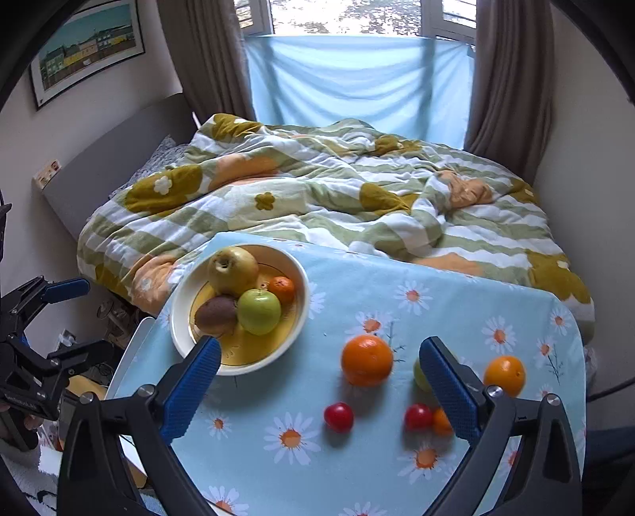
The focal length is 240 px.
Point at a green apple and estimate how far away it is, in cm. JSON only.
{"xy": [258, 307], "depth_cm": 26.9}
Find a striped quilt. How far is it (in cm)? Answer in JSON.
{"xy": [351, 187], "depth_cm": 71.4}
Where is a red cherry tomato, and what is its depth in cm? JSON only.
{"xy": [338, 414], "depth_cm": 21.6}
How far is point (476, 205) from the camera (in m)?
0.708
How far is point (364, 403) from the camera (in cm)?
24.2
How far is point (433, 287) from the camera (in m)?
0.326
